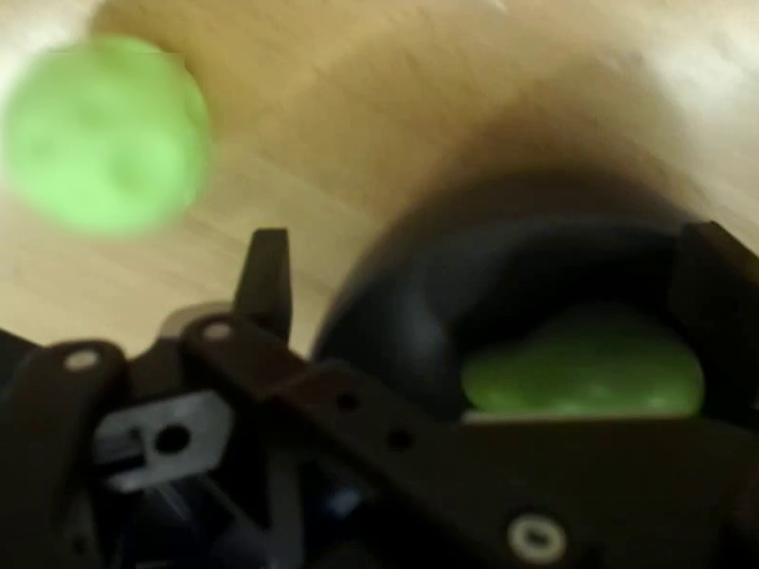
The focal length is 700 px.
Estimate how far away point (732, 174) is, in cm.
25.7
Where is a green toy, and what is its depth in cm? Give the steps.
Pixel: (106, 125)
Endpoints: (5, 172), (205, 105)
Size in pixels = √((205 − 5)² + (172 − 105)²) = 211 px
Physical size ≈ 6.2 cm
Distance from the camera = focal length × physical size ÷ size in pixels = 700 × 6.2 ÷ 211 = 20.6 cm
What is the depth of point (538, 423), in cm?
9.5
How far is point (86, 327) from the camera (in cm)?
34.0
